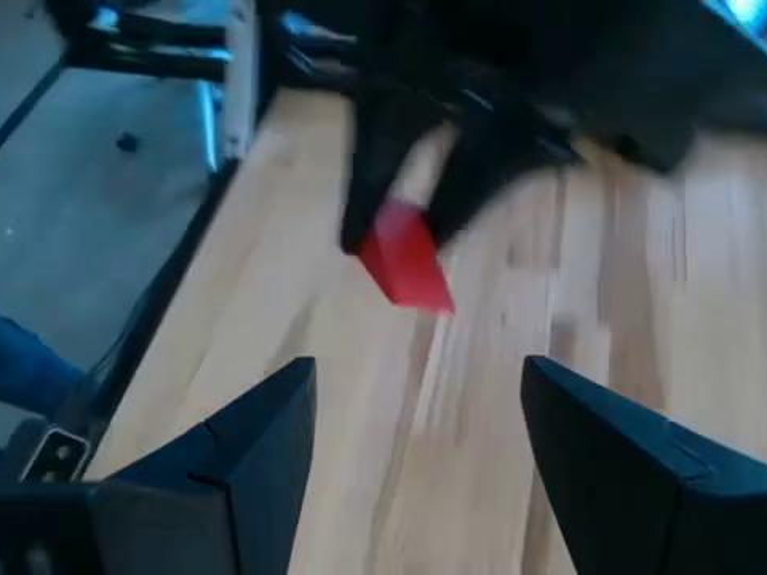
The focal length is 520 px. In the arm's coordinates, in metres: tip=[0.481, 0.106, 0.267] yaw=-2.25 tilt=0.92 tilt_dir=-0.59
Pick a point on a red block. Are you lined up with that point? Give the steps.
Red block: pixel (400, 248)
Going straight down, the gripper lands at: (440, 538)
Gap right in the image: about -0.007 m
Gap up in the image: about 0.079 m
Image right, in the arm's axes = (cos(yaw), sin(yaw)) = (cos(-2.25), sin(-2.25)) = (-0.628, -0.778)
Image up, in the arm's axes = (-sin(yaw), cos(yaw)) = (0.778, -0.628)
Move = gap right * image right + gap up * image up = -0.007 * (-0.628, -0.778) + 0.079 * (0.778, -0.628) = (0.066, -0.044) m
Goal = tip + move = (0.481, 0.106) + (0.066, -0.044) = (0.547, 0.062) m
Distance to move = sqrt(0.066^2 + (-0.044)^2) = 0.079 m
Lined up (within 0.02 m)? 0.079 >= 0.02, so no
